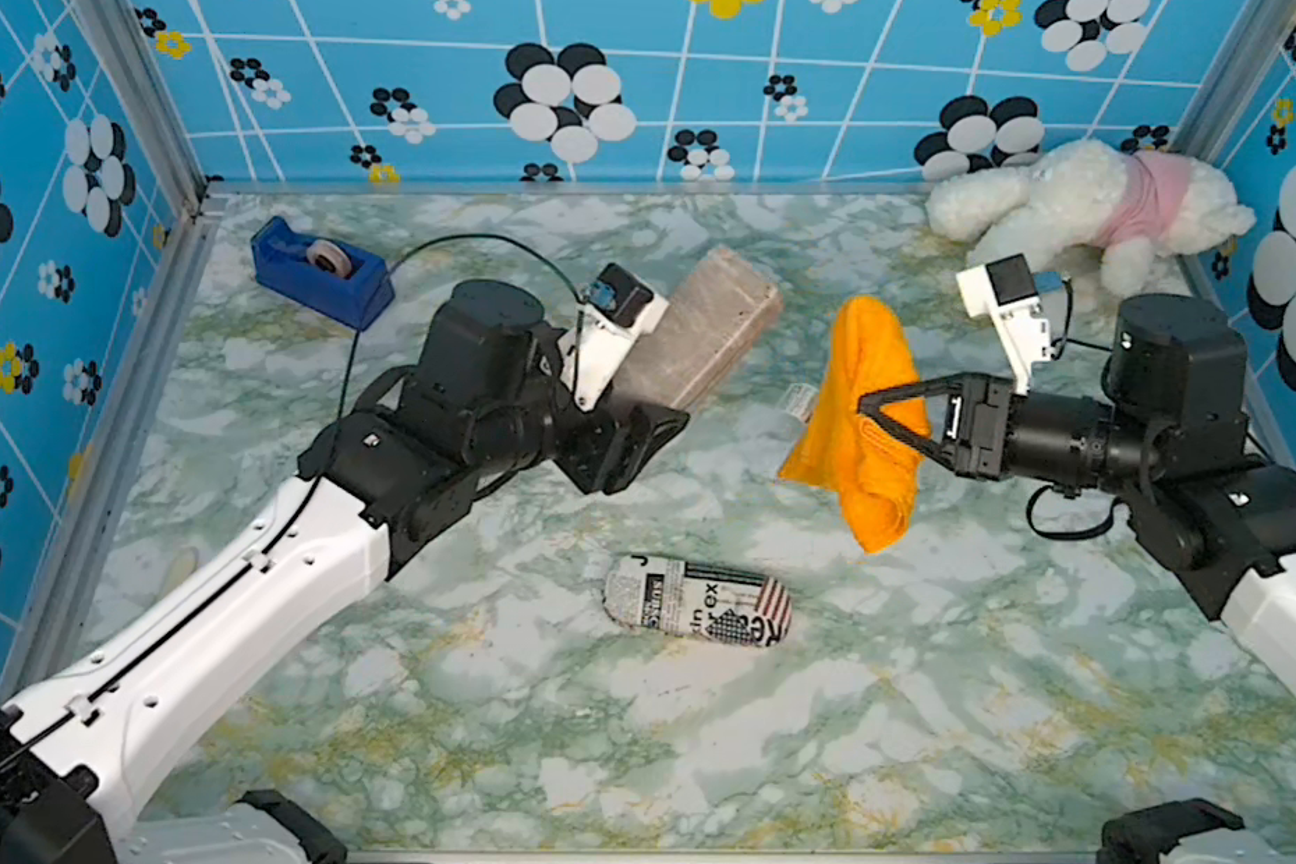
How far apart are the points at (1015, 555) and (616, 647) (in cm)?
37.4
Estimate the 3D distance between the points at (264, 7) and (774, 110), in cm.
57.3
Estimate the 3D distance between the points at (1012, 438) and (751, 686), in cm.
35.4
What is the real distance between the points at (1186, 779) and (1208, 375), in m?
0.445
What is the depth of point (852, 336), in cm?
70.0
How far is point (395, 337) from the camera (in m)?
1.091
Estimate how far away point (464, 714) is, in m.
0.849
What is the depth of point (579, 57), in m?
1.140
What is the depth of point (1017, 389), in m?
0.649
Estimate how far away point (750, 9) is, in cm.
109.6
